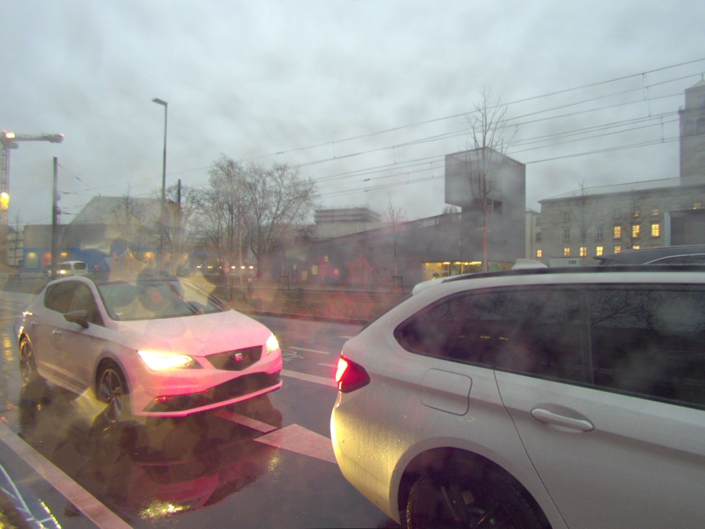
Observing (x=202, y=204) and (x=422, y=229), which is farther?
(x=202, y=204)

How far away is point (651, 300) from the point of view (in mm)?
1722

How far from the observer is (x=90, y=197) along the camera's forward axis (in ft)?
118

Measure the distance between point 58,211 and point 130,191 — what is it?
543 inches

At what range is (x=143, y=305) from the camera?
19.5ft

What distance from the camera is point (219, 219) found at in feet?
219

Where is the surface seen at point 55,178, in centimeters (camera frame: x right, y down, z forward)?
(-2270, -640, 3396)

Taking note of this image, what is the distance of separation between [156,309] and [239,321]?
1722 mm

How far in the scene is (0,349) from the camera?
840 centimetres

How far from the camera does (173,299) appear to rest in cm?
621

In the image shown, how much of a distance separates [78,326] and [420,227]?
4377cm

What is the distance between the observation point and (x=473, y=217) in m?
42.9

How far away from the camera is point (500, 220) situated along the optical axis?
44.2 metres

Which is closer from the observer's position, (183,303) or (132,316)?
(183,303)

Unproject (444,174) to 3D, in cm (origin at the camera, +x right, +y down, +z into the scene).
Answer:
(954, -905, 4523)

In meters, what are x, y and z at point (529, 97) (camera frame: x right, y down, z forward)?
(0.72, -0.66, 1.77)

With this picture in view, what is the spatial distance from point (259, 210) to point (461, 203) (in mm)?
37457

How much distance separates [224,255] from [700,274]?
6211 centimetres

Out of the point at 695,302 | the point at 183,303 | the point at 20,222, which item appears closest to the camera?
the point at 695,302

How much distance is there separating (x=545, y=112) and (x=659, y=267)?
0.74 m

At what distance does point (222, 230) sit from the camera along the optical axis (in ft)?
219

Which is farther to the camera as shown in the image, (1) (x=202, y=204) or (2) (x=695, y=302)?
(1) (x=202, y=204)

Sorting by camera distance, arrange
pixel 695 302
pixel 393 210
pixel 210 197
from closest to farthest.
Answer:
pixel 695 302 < pixel 393 210 < pixel 210 197
